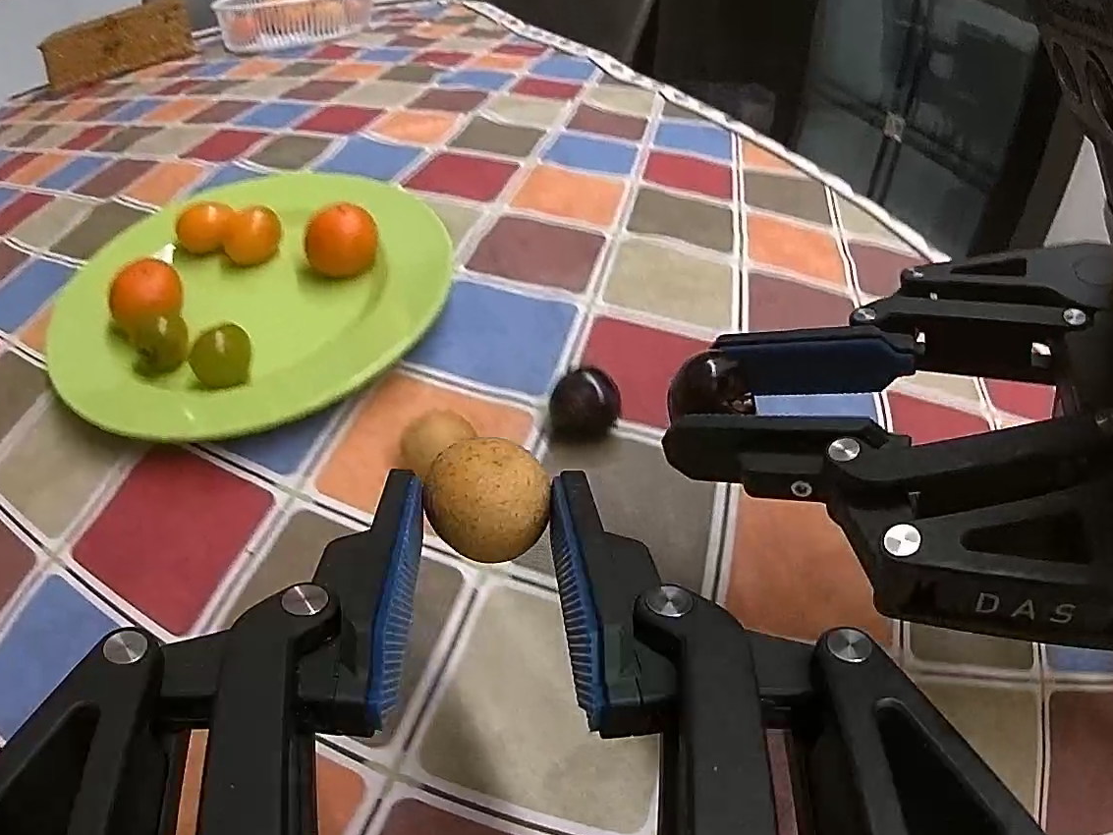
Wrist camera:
Prompt: From the camera, how far is the white basket?
Response: ~29.6 in

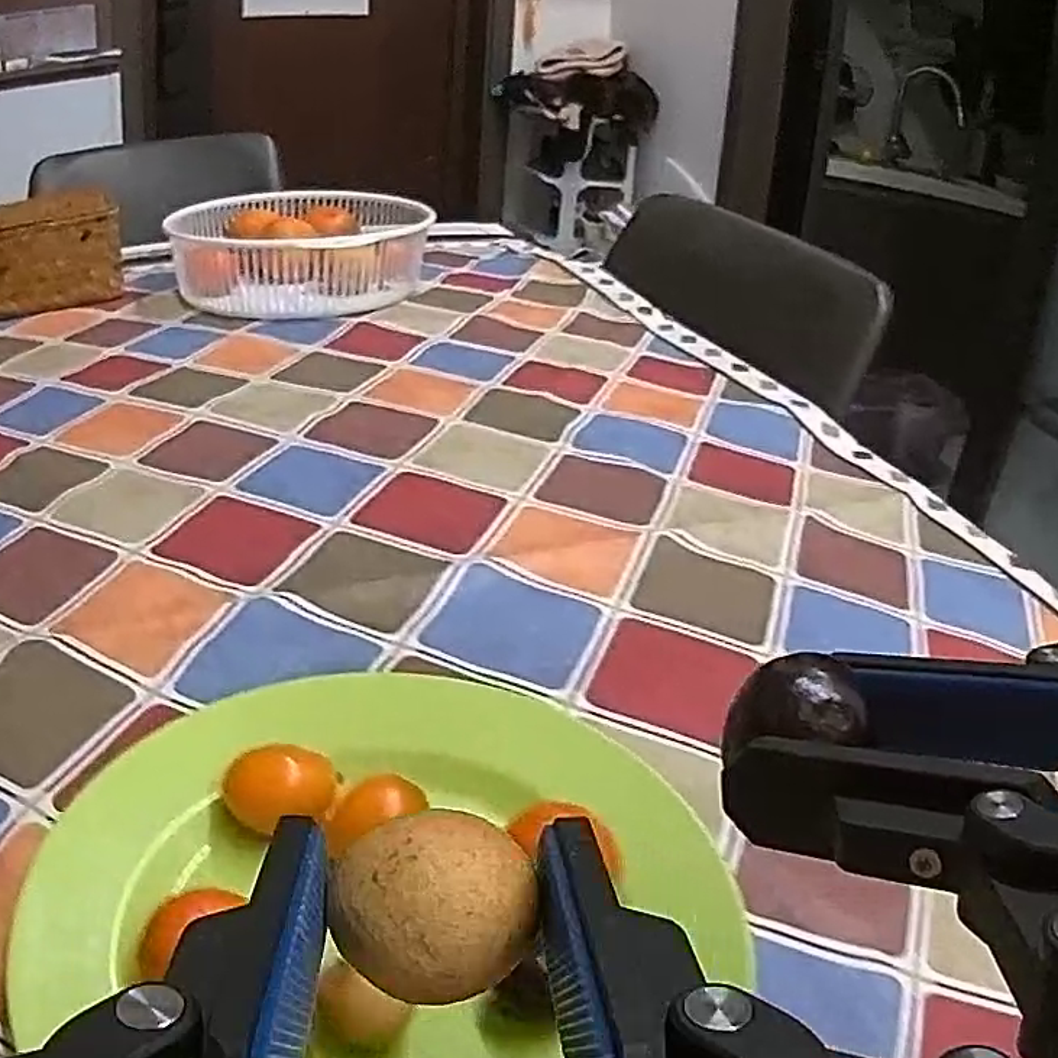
Prompt: From the camera, how far is the white basket?
Response: ~29.2 in

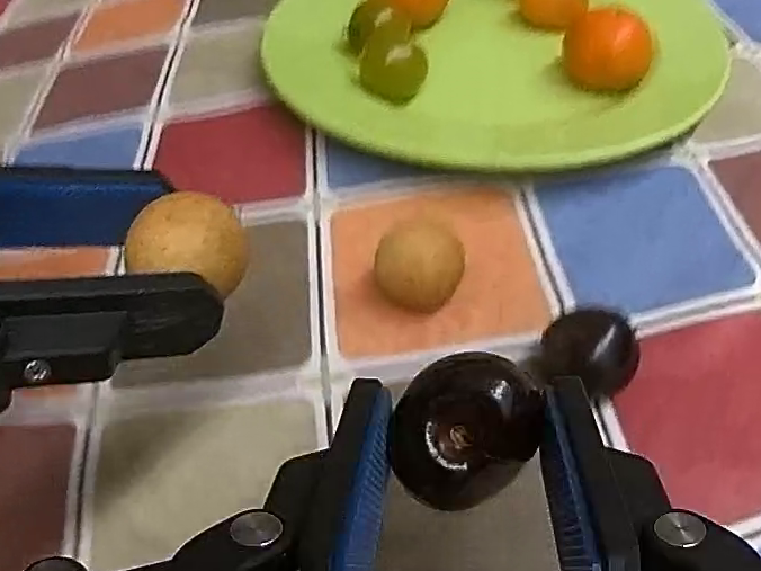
Prompt: From the camera, how far is the green plate?
Response: ~11.5 in

